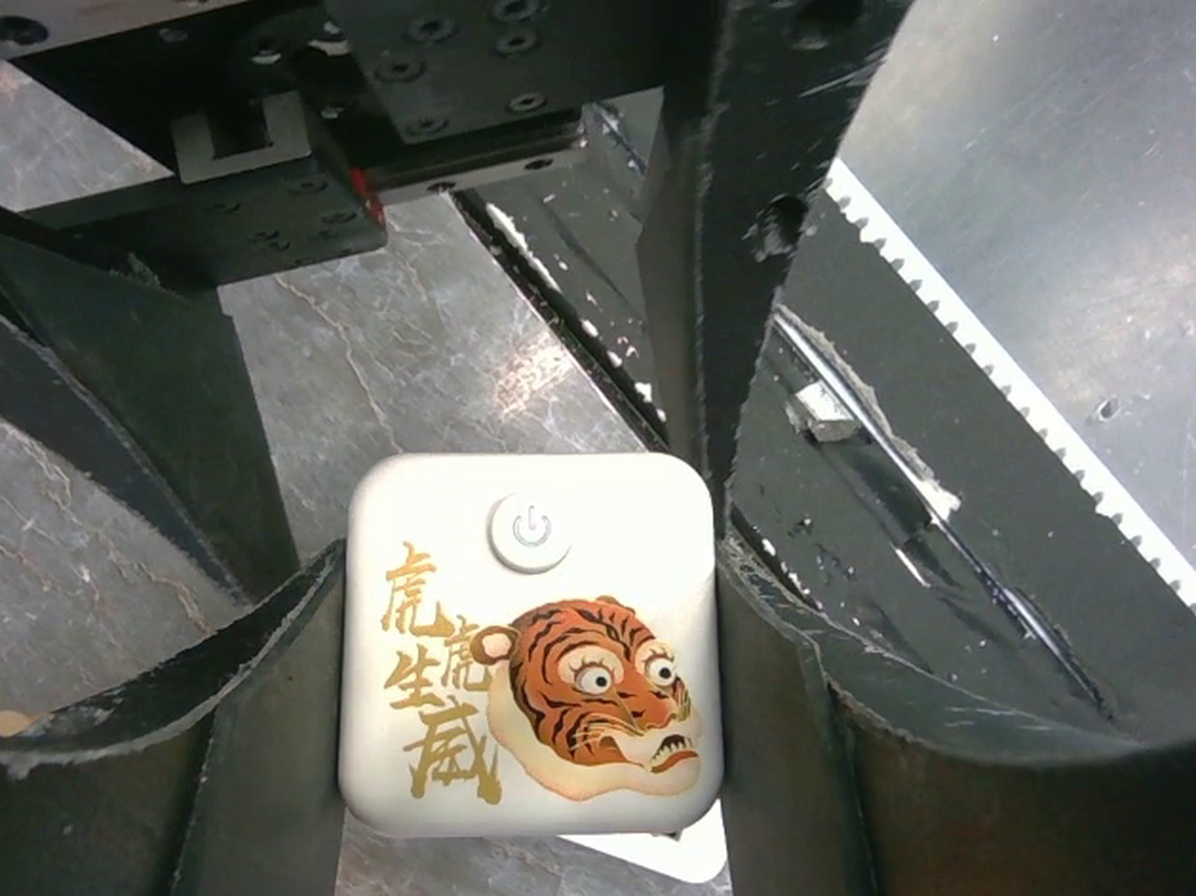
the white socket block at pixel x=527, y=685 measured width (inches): 2.1
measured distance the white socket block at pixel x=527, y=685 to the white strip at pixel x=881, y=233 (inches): 11.0
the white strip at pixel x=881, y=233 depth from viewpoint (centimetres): 33.0
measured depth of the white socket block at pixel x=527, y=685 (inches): 4.7
